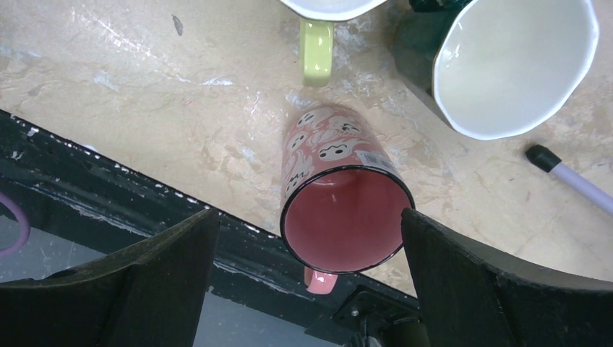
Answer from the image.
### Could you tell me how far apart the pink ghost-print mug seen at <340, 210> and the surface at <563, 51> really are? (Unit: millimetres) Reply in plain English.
Close to 182 mm.

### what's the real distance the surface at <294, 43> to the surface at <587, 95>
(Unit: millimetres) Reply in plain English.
Around 279 mm.

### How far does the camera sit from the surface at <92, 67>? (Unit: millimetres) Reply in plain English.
About 251 mm.

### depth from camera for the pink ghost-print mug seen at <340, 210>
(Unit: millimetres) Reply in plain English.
Somewhere near 275 mm.

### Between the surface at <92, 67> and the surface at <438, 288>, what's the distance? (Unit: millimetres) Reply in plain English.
My estimate is 293 mm.

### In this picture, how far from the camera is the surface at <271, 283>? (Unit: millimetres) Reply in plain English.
That's 379 mm.

